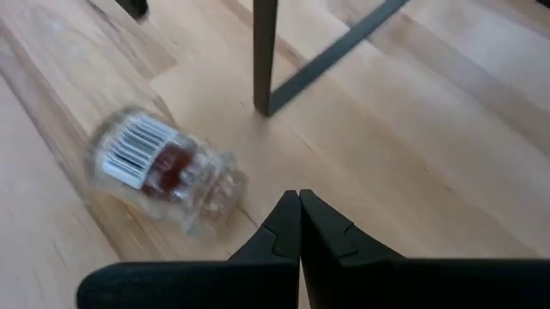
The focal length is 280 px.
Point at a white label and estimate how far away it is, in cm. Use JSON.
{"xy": [143, 136], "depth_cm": 11.1}
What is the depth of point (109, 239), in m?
0.129
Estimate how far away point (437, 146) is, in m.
0.159
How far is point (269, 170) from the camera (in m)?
0.147
